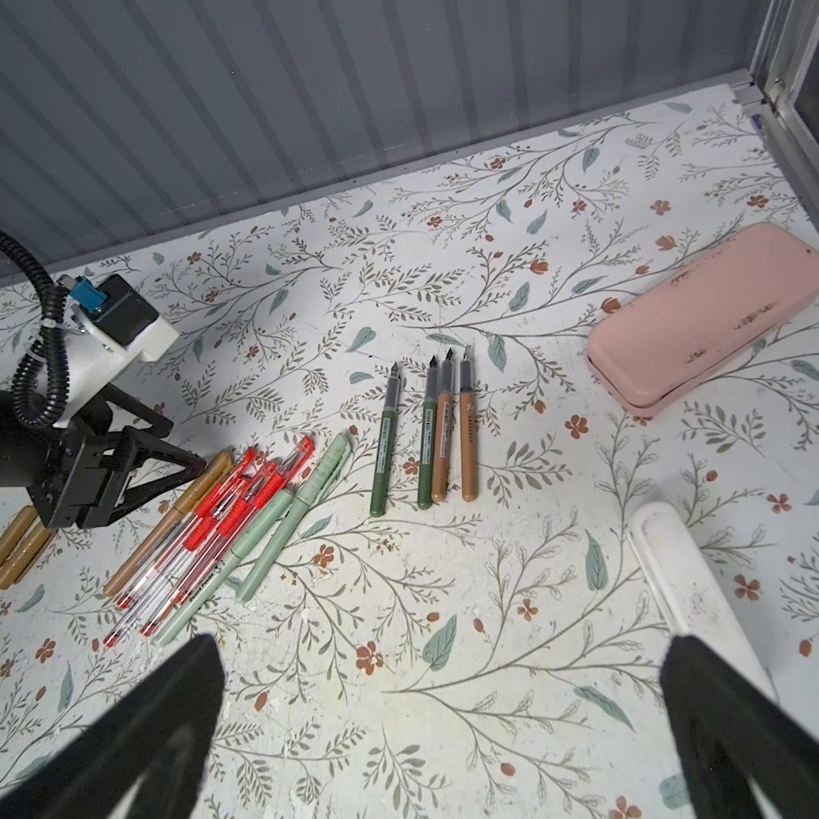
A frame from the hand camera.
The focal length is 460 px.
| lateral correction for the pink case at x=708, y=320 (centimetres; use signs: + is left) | -17.6 |
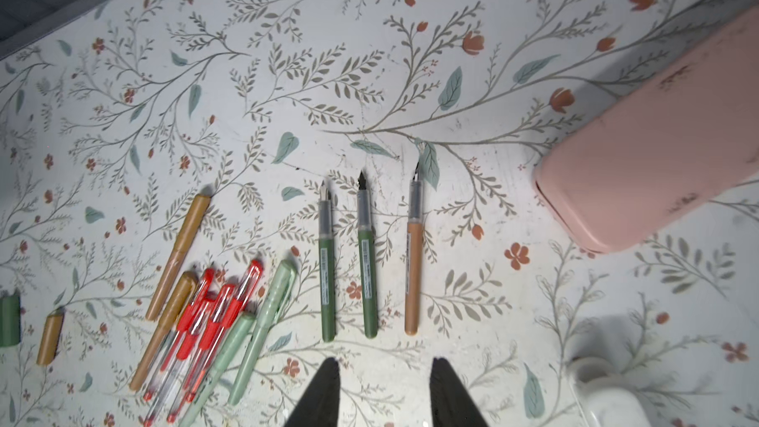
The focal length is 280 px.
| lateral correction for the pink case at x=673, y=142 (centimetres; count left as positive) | -15.4 |
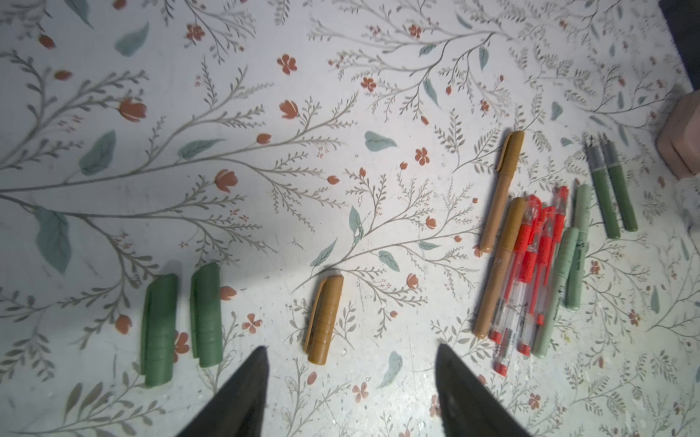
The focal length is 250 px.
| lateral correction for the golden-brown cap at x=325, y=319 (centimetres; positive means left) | +1.7 |
